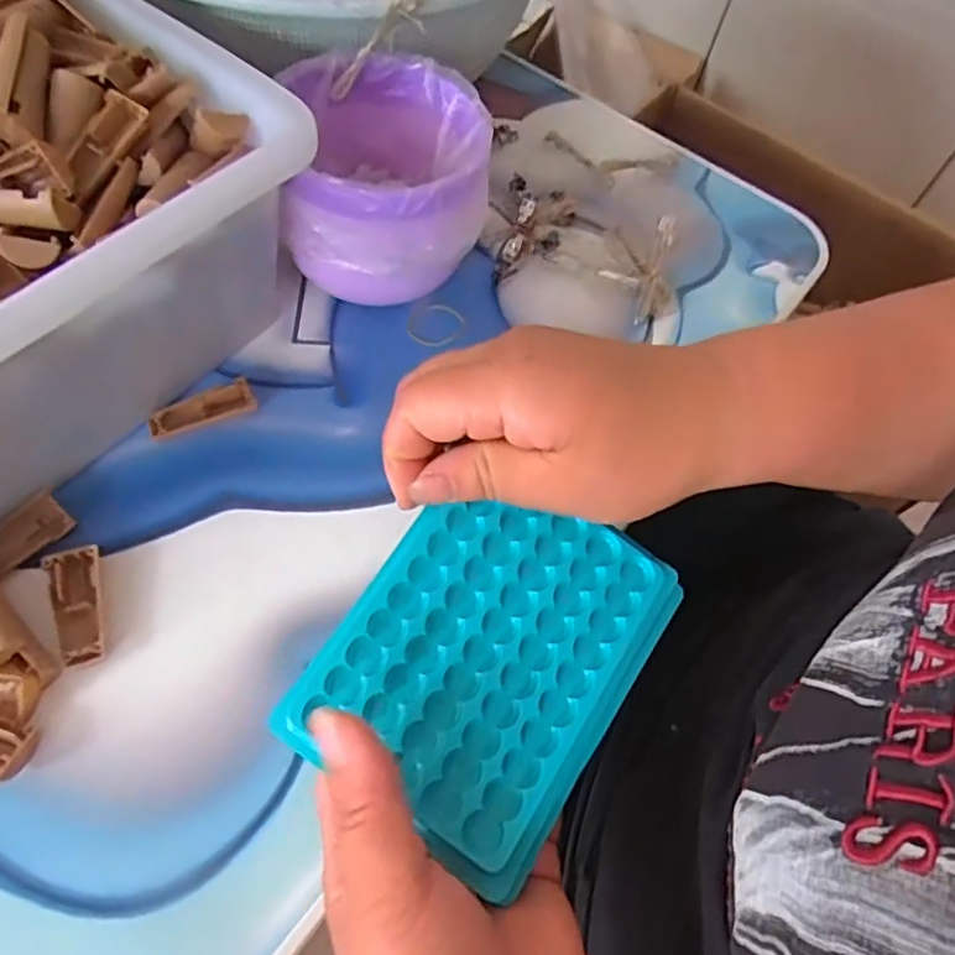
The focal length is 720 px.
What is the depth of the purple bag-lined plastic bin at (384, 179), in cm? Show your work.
Opposite edges: (384, 53), (384, 305)
Physical span ~ 13.4 cm
Apparent span = 305 - 53 = 252 px
Distance = focal length * physical span / apparent span = 720 * 13.4 / 252 = 38.3 cm
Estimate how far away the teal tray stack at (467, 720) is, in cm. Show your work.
Opposite edges: (660, 560), (437, 862)
Physical span ~ 13.1 cm
Apparent span = sqrt((660 - 437)**2 + (862 - 560)**2) = 375 px
Distance = focal length * physical span / apparent span = 720 * 13.1 / 375 = 25.2 cm
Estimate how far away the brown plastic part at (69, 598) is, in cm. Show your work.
Opposite edges: (69, 549), (92, 661)
Physical span ~ 4.7 cm
Apparent span = sqrt((92 - 69)**2 + (661 - 549)**2) = 114 px
Distance = focal length * physical span / apparent span = 720 * 4.7 / 114 = 29.7 cm
